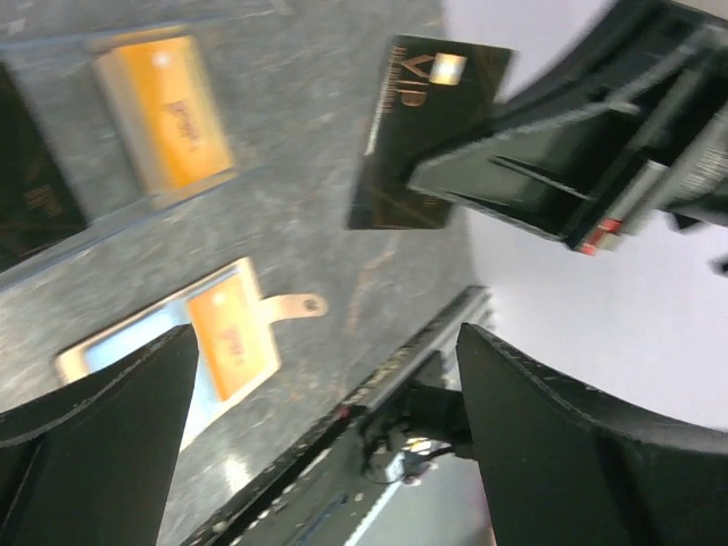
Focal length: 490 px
Prompt: Let me know the depth of the black credit card at (423,131). (in centimetres)
Response: 20.5

Prompt: Which is the closer of the two, pixel (7,329) or pixel (105,307)?
Response: pixel (7,329)

Prompt: the depth at pixel (325,471) (centimetres)?
Response: 48.6

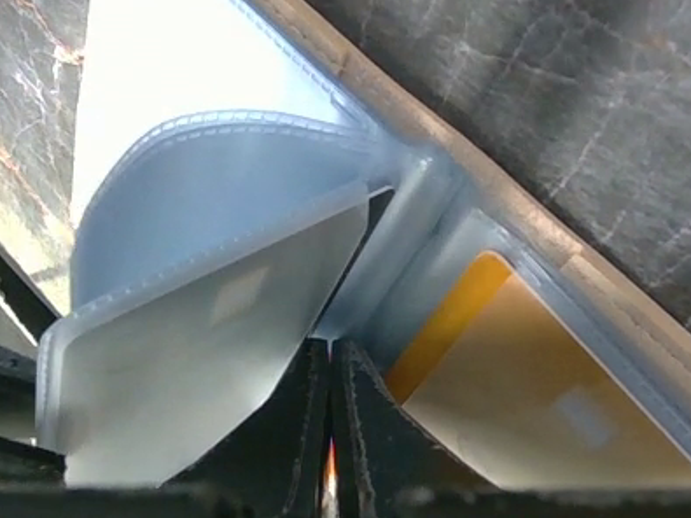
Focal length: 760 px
Prompt: Let me know the depth of the raised page at (181,350). (in centimetres)
Response: 10.6

Prompt: Which is the closer of the two, pixel (9,133) or pixel (147,445)?
Response: pixel (147,445)

Prompt: the depth at pixel (364,189) (centimetres)?
Response: 11.4

